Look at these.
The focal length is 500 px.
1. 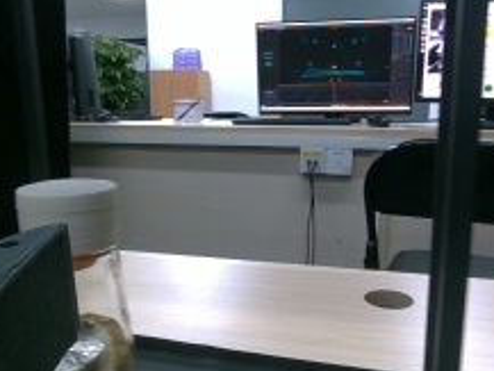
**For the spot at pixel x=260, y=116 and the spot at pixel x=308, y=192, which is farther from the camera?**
the spot at pixel x=260, y=116

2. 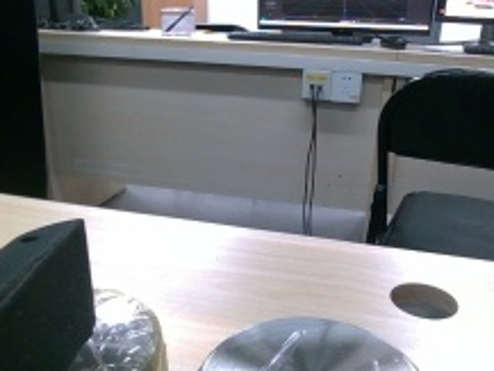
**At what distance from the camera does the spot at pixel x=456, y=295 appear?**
approximately 1.4 feet

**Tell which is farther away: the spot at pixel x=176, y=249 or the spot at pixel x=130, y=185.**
the spot at pixel x=130, y=185

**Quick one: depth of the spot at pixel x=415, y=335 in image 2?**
approximately 1.2 feet

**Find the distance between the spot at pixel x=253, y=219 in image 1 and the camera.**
approximately 5.9 feet

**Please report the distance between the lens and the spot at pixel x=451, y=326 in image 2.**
approximately 1.2 feet

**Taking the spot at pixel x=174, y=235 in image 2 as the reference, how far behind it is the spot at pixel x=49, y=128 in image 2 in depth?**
approximately 4.3 feet

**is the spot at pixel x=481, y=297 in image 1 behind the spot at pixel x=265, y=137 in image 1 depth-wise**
nope

